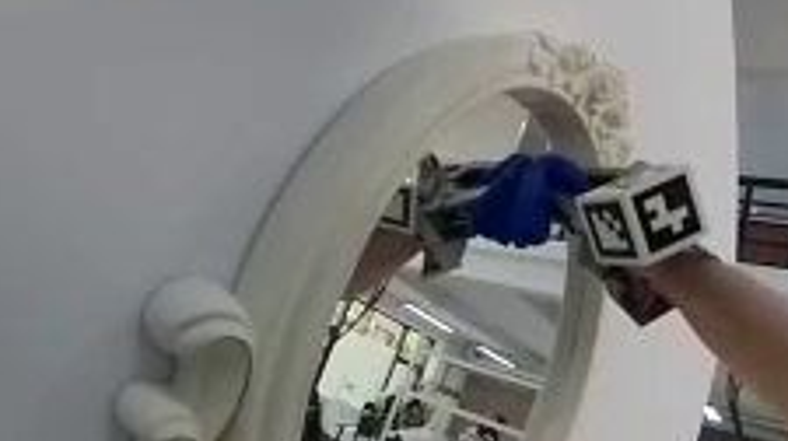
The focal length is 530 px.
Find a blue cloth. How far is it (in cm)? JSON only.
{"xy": [513, 211], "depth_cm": 54.9}
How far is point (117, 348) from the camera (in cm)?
26.0
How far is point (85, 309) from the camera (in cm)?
24.4
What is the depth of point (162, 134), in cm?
27.0
